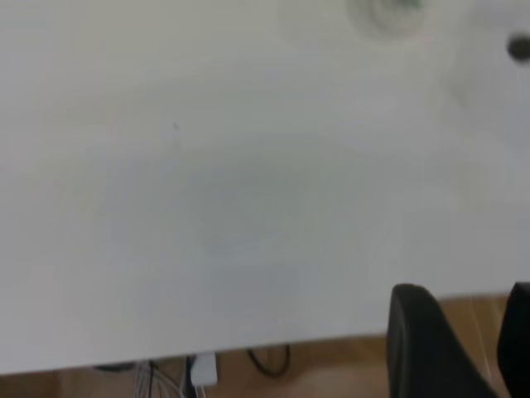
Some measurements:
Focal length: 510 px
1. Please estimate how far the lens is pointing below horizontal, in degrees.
71
